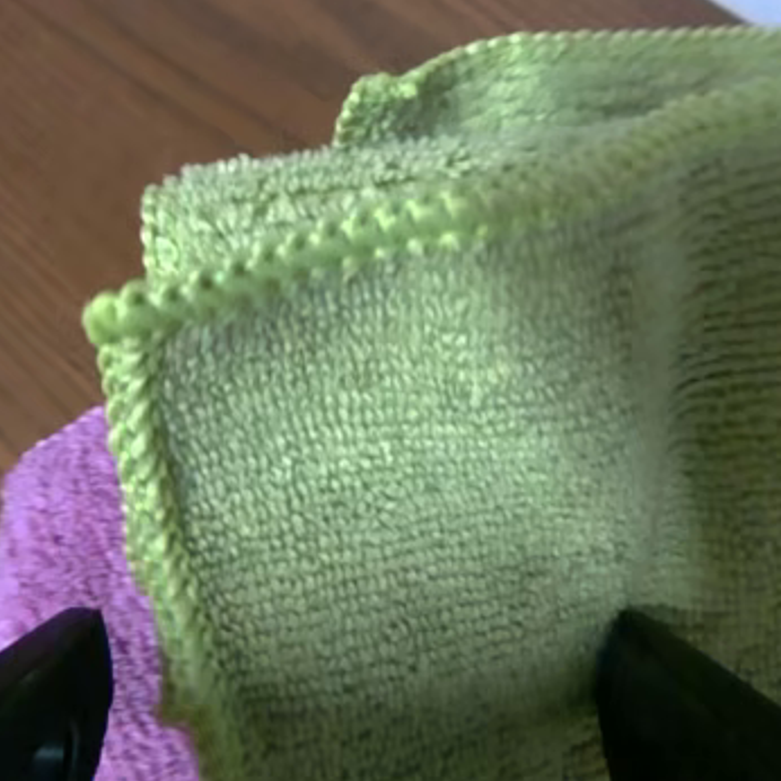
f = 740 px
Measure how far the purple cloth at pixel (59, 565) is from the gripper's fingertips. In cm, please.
4.1 cm
